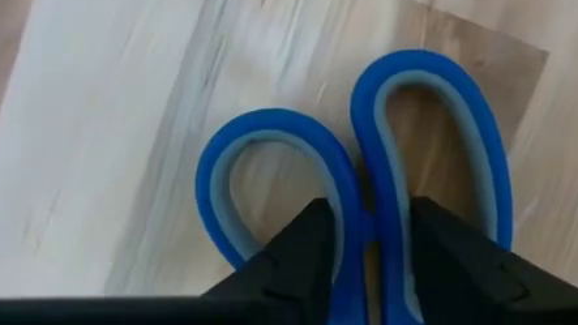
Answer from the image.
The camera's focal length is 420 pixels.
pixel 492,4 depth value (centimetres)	10
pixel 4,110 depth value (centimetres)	12
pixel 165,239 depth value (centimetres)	12
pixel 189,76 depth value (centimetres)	11
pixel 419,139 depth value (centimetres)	10
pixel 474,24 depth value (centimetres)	10
